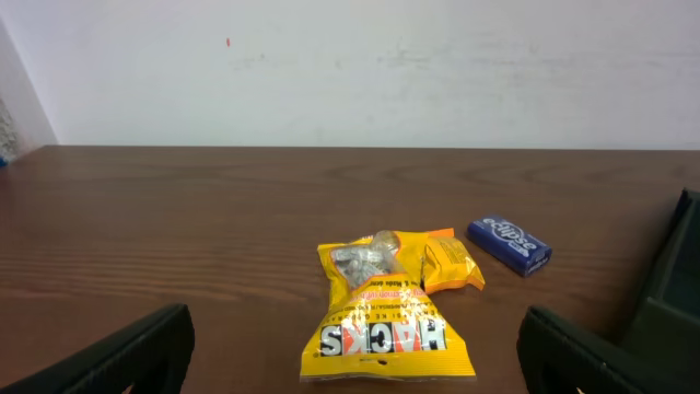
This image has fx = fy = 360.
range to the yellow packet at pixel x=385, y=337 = 244mm
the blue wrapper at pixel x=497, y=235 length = 76mm
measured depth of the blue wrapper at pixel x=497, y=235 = 359mm
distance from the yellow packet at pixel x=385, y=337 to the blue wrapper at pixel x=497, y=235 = 178mm
